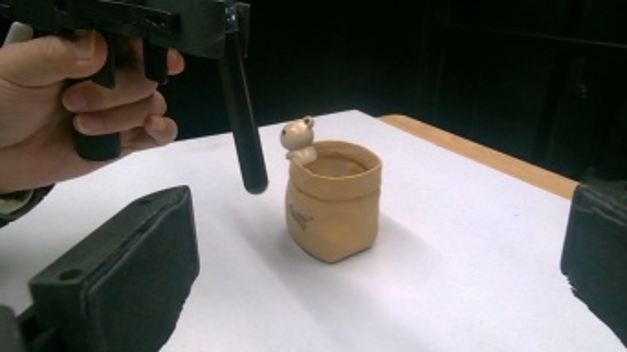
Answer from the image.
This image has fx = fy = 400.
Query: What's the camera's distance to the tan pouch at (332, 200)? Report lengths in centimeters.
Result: 29.6
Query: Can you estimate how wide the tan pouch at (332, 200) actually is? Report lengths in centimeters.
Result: 7.6
